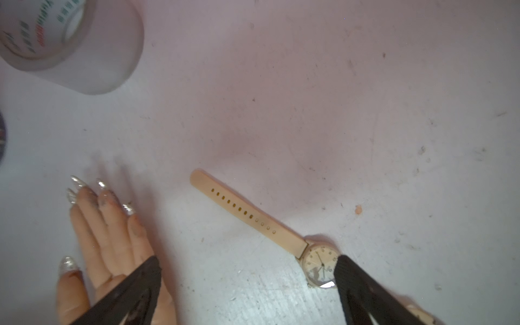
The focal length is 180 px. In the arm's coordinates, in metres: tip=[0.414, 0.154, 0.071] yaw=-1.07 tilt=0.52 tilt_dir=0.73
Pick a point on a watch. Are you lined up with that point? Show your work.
Watch: pixel (247, 213)
Where the gripper would land: (261, 229)
Gap right in the picture ≈ -0.012 m
Gap up in the picture ≈ 0.012 m
Picture right, in the arm's axes = (cos(yaw), sin(yaw)) = (cos(-1.07), sin(-1.07)) = (0.480, -0.877)
Picture up, in the arm's axes = (-sin(yaw), cos(yaw)) = (0.877, 0.480)
Move = gap right × picture right + gap up × picture up = -0.012 × (0.480, -0.877) + 0.012 × (0.877, 0.480) = (0.005, 0.016) m
New position = tip + move = (0.414, 0.154) + (0.005, 0.016) = (0.419, 0.170) m
Length of the move = √(0.005² + 0.016²) = 0.017 m
Lined up (within 0.02 m)? 0.017 < 0.02, so yes
